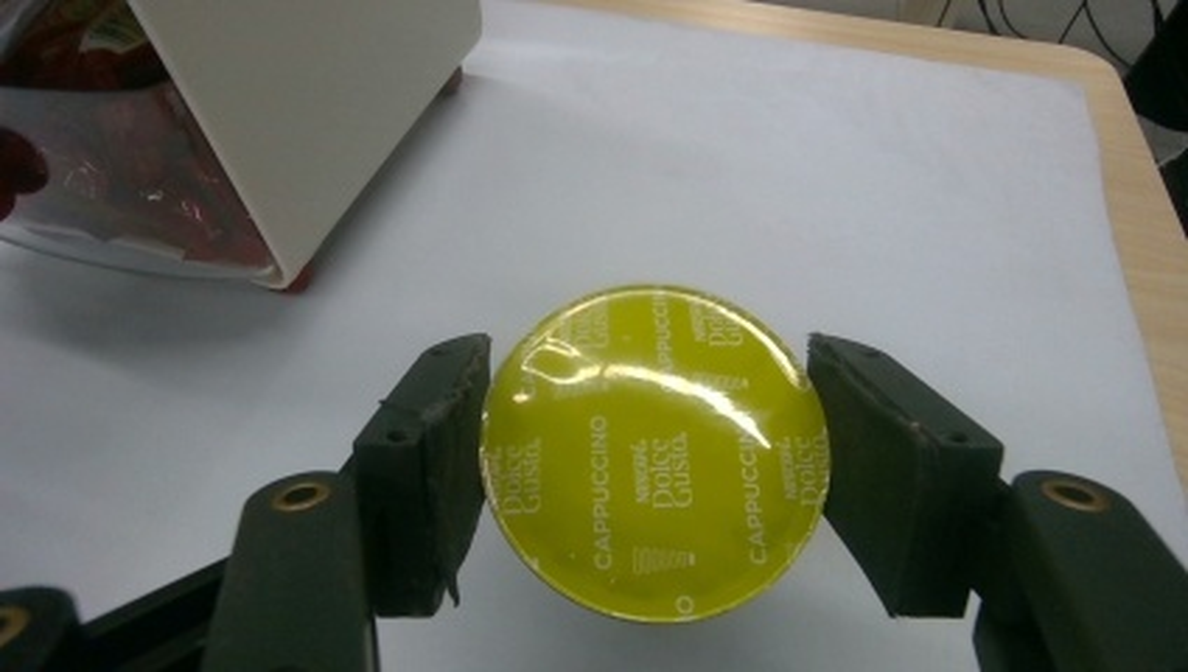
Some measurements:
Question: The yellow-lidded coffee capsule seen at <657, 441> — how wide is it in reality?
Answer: 2.0 in

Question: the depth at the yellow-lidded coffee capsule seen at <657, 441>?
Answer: 3.4 in

